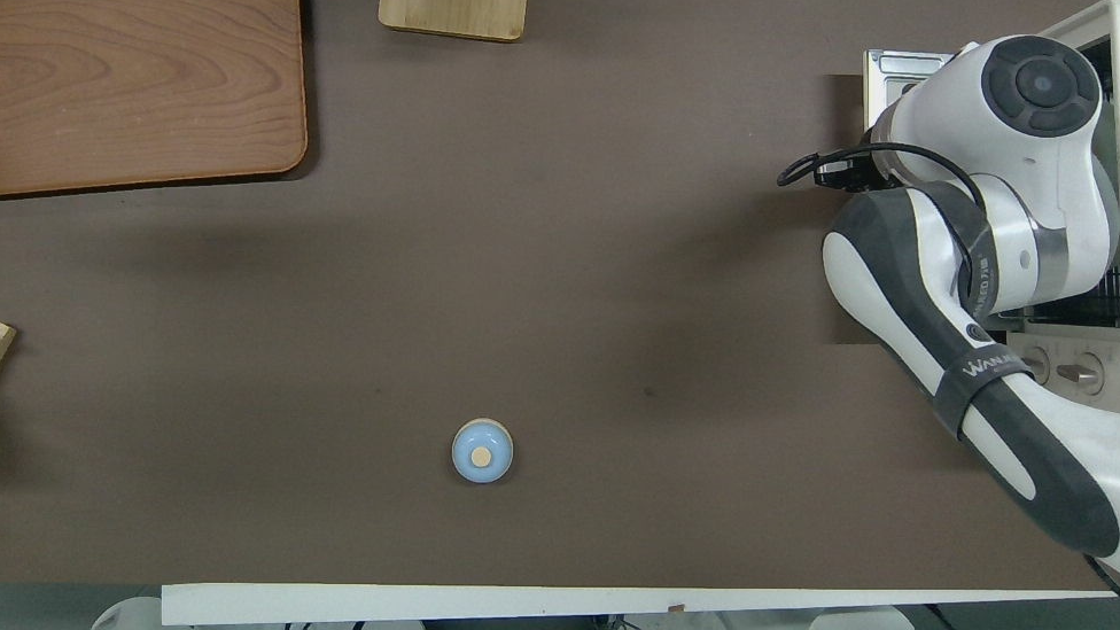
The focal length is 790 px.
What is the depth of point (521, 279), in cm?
84.7
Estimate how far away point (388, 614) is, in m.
0.814
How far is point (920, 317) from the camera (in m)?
0.478
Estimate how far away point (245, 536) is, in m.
0.820
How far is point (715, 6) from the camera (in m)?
0.880
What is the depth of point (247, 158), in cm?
84.8
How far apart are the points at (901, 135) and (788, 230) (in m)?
0.268
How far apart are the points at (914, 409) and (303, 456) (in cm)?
65.2
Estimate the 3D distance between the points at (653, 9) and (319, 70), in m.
0.378
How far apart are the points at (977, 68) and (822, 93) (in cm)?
37.8
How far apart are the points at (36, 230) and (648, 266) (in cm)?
66.0
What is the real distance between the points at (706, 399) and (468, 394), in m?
0.254
